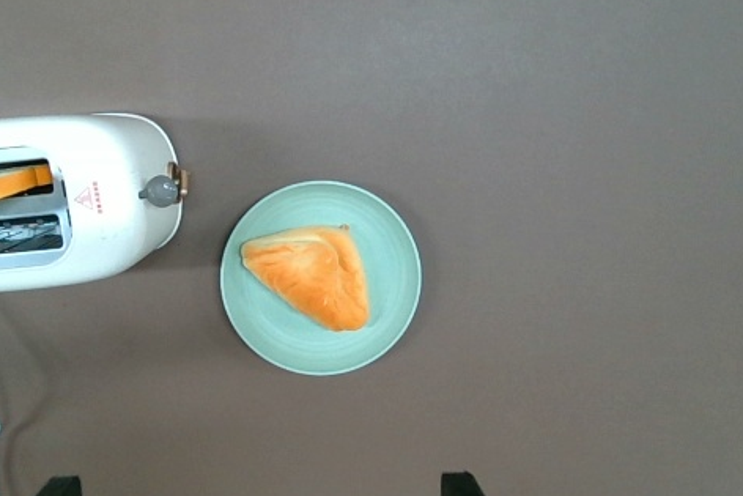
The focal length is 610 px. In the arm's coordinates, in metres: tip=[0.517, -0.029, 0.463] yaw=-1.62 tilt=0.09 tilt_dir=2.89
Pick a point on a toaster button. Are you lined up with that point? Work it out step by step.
Toaster button: pixel (161, 189)
Going straight down, the gripper lands at: (306, 216)
Offset right in the image ≈ -0.106 m
Offset up in the image ≈ 0.043 m
Image right, in the arm's axes = (cos(yaw), sin(yaw)) = (cos(-1.62), sin(-1.62)) = (-0.049, -0.999)
Image up, in the arm's axes = (-sin(yaw), cos(yaw)) = (0.999, -0.049)
Move = offset right · image right + offset up · image up = -0.106 · (-0.049, -0.999) + 0.043 · (0.999, -0.049) = (0.048, 0.104) m
New position = tip + move = (0.517, -0.029) + (0.048, 0.104) = (0.565, 0.075) m
Length of the move = √(0.048² + 0.104²) = 0.115 m
Lined up (within 0.02 m)? 0.115 ≥ 0.02, so no
